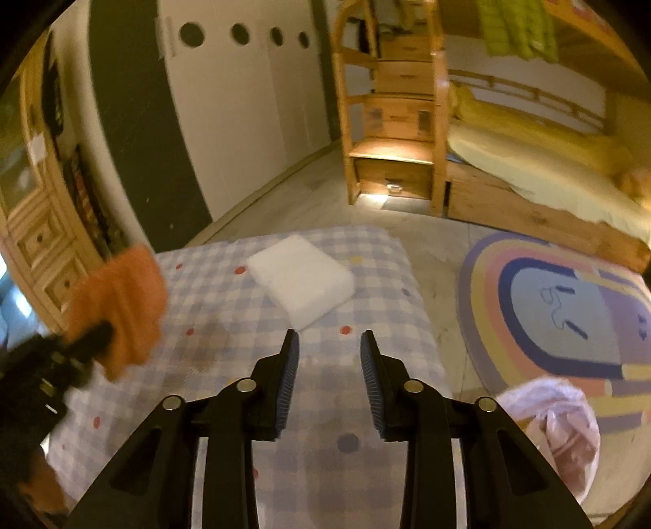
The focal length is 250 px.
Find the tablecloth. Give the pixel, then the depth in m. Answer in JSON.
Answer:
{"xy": [228, 326], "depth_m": 0.230}

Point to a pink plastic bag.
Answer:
(562, 427)

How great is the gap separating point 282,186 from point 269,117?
1.636 feet

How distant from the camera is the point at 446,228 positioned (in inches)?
40.65

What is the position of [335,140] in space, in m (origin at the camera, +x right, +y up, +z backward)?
(0.058, 1.365, -2.240)

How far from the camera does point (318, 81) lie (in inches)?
66.70

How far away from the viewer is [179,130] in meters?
0.851

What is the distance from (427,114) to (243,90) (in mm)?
1048

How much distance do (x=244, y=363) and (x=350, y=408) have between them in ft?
0.317

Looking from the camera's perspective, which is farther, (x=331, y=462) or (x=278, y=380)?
(x=331, y=462)

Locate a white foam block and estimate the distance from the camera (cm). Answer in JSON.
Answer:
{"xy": [301, 279], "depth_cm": 22.5}

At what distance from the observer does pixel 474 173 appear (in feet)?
2.881

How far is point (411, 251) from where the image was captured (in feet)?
3.119

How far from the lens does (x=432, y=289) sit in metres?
0.790

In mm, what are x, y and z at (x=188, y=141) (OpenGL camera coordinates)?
(-665, 640, -919)

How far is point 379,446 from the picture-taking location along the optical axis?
0.136 m

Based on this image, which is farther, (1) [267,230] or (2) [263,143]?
(2) [263,143]

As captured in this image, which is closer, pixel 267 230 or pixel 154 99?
pixel 154 99

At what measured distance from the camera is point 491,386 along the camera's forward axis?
510 mm

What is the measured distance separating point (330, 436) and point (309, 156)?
82.63 inches

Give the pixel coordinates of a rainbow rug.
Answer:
(562,309)
